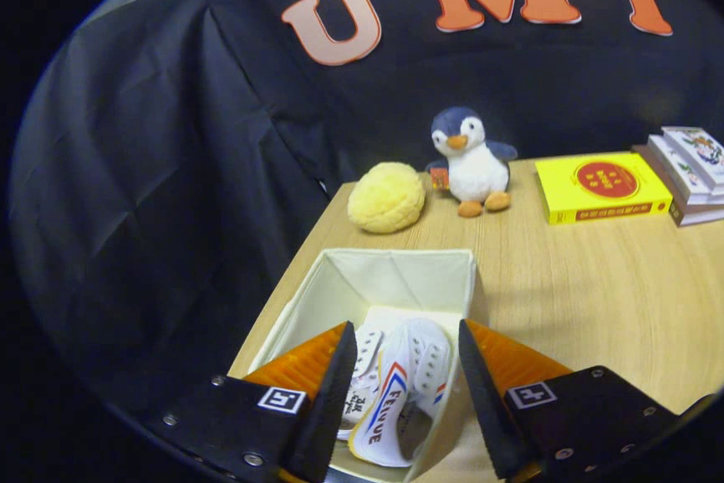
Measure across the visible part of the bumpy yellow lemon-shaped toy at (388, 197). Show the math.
Actual size: about 14.8 cm
Opposite edges: (349, 197), (424, 197)
Size in the image = 424 - 349 = 75 px
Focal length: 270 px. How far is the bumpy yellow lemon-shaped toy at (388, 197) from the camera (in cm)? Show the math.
Distance = focal length * actual size / size in the image = 270 * 14.8 / 75 = 53.3 cm
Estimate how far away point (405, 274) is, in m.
0.307
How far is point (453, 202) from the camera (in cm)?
58.1
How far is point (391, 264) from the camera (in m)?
0.299
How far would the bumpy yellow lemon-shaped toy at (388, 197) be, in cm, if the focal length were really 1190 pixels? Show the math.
Distance = focal length * actual size / size in the image = 1190 * 14.8 / 75 = 234.8 cm
